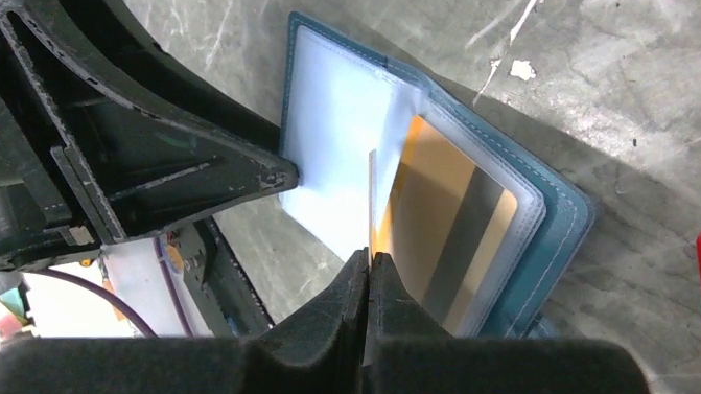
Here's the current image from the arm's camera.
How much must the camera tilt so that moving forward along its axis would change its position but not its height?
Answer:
36 deg
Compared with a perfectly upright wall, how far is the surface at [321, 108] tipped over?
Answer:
87 deg
